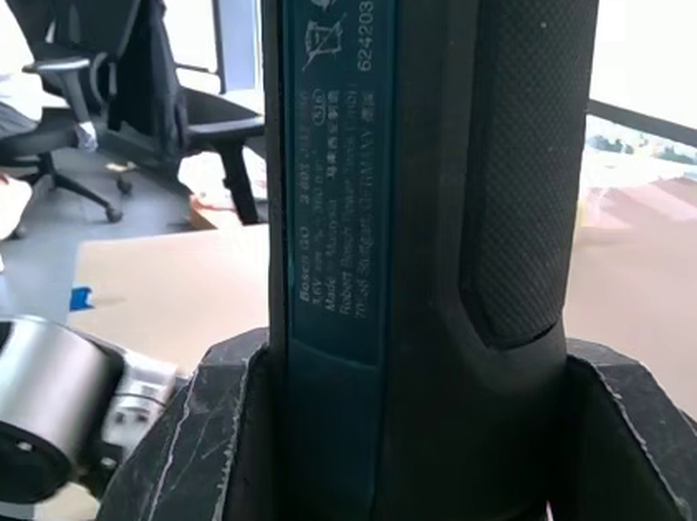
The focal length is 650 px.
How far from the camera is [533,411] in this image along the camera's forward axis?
0.247 feet

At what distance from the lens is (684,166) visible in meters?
1.075

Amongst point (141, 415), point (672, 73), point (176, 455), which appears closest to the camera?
point (176, 455)

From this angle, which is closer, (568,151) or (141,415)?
(568,151)

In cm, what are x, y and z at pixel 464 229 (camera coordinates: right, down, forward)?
(1.2, -0.3, 6.5)

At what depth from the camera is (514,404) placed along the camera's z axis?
73 millimetres

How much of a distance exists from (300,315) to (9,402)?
0.230 meters

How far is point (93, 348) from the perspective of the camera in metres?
0.292

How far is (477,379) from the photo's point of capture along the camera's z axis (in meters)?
0.070

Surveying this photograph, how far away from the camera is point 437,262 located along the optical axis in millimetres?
66

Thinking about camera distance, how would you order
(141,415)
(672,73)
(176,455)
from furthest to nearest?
(672,73), (141,415), (176,455)

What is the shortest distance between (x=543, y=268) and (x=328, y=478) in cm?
3.5

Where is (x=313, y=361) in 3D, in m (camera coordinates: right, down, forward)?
(-0.004, 0.011, 0.073)

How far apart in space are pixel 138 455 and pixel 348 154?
0.120 feet

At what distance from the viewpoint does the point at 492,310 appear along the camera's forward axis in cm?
6.8

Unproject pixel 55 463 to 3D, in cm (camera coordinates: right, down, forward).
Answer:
(-11.7, 8.1, 25.9)

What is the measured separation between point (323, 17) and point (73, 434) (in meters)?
0.250

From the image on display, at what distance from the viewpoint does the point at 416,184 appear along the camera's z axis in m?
0.064

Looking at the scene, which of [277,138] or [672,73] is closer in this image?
[277,138]

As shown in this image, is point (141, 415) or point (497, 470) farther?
point (141, 415)

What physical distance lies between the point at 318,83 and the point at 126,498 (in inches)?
1.73

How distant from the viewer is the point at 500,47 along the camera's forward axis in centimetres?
6.1
